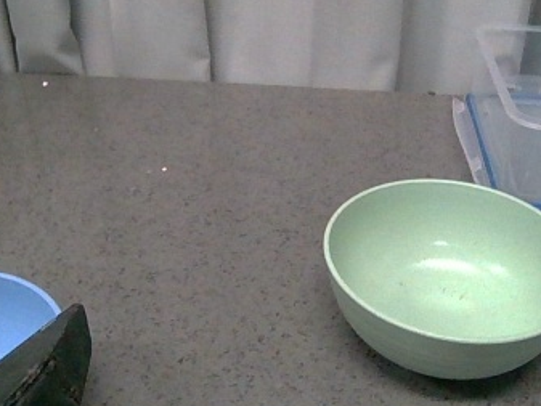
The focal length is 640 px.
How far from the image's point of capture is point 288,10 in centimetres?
61.5

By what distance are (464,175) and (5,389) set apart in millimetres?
474

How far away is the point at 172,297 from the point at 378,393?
0.14 m

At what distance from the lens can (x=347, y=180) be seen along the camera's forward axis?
0.51 meters

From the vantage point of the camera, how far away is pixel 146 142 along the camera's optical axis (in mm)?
564

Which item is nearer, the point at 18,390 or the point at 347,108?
the point at 18,390

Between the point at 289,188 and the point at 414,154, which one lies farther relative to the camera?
the point at 414,154

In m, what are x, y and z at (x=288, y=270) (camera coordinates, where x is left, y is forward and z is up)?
(-0.012, 0.412, -0.043)

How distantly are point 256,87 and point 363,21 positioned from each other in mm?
128

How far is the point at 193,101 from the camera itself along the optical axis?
633mm

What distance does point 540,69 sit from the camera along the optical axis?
0.62 metres

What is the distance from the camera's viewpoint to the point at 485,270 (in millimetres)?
388

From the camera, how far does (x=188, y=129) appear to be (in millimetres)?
584

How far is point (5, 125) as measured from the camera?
0.60 m

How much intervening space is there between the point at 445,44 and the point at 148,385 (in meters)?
0.45

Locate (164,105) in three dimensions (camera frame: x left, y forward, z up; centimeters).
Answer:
(10.3, 62.7, 9.6)

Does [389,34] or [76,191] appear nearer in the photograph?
[76,191]

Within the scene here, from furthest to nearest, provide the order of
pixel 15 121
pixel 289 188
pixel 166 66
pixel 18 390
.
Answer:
pixel 166 66, pixel 15 121, pixel 289 188, pixel 18 390

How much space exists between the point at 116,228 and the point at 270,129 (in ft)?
0.61

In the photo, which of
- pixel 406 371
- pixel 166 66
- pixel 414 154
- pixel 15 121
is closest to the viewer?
pixel 406 371

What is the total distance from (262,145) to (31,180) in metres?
0.19

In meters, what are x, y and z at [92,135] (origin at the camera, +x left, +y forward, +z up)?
(0.159, 0.575, 0.061)

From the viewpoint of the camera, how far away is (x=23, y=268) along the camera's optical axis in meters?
0.42
